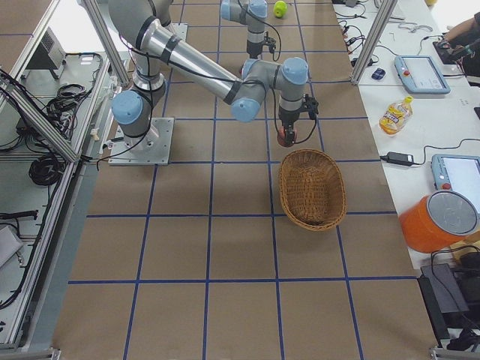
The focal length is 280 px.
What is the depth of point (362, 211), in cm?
105.9
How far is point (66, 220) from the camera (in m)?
1.90
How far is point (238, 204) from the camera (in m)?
1.08
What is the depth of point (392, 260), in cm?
97.1
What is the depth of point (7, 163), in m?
1.95
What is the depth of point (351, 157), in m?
1.19
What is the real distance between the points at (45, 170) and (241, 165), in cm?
157.5
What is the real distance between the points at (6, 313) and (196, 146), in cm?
140.2
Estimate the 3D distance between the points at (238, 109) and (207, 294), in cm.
61.1
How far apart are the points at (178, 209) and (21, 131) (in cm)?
174.2
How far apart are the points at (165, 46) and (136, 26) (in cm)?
7.8
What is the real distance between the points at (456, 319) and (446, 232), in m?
0.28
